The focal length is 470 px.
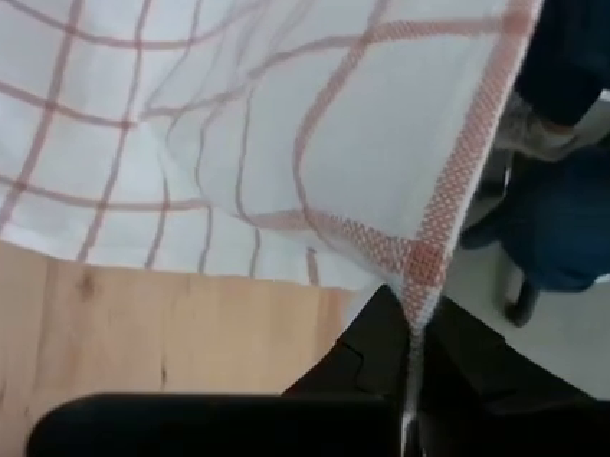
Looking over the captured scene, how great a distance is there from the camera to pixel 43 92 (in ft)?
1.24

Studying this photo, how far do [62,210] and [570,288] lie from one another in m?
0.62

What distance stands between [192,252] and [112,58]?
0.554 ft

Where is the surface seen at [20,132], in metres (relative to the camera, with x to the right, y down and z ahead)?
(-0.216, -0.073, 0.374)

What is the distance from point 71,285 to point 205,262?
10.5cm

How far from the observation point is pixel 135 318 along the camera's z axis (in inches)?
15.77

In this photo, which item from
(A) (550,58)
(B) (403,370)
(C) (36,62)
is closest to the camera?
(B) (403,370)

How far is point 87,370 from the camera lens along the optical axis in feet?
1.30

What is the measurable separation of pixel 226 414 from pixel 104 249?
0.39 metres

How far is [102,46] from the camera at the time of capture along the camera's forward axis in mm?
385

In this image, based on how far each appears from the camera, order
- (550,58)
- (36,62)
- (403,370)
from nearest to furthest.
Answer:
(403,370), (36,62), (550,58)

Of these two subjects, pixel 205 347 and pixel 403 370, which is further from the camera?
pixel 205 347

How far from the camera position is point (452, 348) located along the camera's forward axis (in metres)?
0.07

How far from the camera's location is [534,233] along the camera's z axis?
0.57m

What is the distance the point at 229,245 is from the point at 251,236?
0.02 meters

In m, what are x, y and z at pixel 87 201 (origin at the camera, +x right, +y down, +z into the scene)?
(-0.170, -0.021, 0.383)

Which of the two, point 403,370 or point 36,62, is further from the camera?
point 36,62

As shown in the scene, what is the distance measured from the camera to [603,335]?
4.161 feet

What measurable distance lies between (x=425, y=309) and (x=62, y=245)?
0.37 m

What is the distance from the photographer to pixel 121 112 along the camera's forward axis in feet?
1.27

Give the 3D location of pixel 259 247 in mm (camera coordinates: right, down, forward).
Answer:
(-38, 17, 410)

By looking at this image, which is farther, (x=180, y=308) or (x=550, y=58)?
(x=550, y=58)

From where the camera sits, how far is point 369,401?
0.04 m
